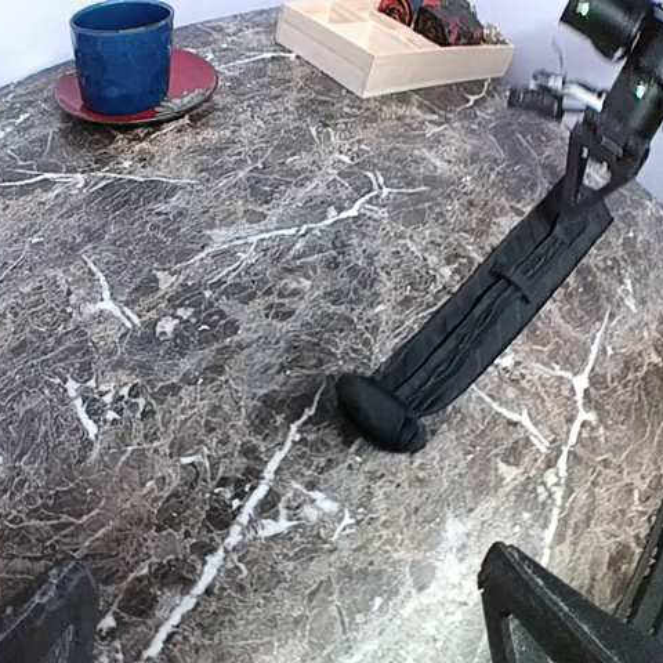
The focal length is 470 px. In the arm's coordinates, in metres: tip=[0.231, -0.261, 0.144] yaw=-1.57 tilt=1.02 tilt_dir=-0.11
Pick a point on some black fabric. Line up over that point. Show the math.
Black fabric: at (464, 337)
Going straight down, the gripper lands at: (241, 600)
Offset right in the image ~ 0.144 m
Offset up in the image ~ 0.160 m
Image right, in the arm's axes = (cos(yaw), sin(yaw)) = (cos(-1.57), sin(-1.57)) = (0.001, -1.000)
Image up, in the arm's axes = (-sin(yaw), cos(yaw)) = (1.000, 0.001)
Move = offset right * image right + offset up * image up = 0.144 * (0.001, -1.000) + 0.160 * (1.000, 0.001) = (0.160, -0.144) m
Goal = tip + move = (0.231, -0.261) + (0.160, -0.144) = (0.391, -0.405) m
Length of the move = sqrt(0.160**2 + (-0.144)**2) = 0.215 m
Already lined up (within 0.02 m)? 0.215 >= 0.02, so no
